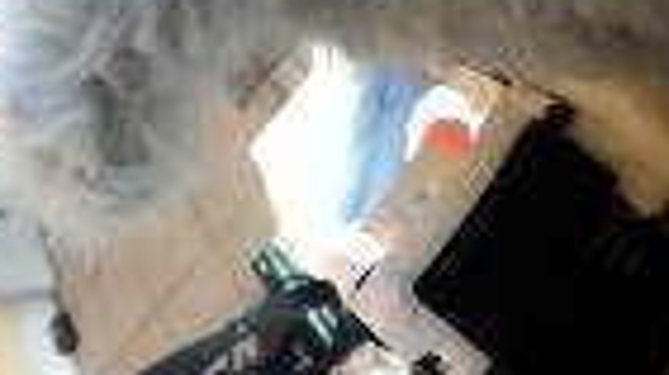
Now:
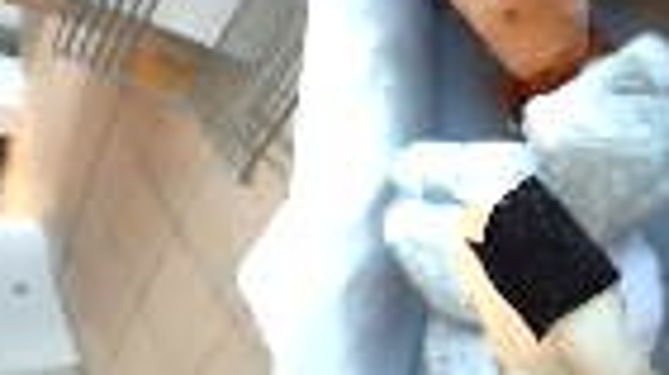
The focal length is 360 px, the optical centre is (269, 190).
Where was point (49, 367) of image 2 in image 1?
[25, 290]
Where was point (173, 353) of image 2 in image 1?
[148, 270]
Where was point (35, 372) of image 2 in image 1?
[12, 294]
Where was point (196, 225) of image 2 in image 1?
[180, 152]
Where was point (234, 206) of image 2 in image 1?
[218, 135]
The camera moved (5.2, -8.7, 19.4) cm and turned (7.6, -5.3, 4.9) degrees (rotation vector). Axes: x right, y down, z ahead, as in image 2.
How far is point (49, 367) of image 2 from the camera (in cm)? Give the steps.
In image 1: (25, 290)
Lens distortion: too large to triangulate
Estimated depth: about 261.4 cm
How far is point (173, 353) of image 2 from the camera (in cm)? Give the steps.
In image 1: (148, 270)
Lens distortion: too large to triangulate
Estimated depth: about 180.7 cm
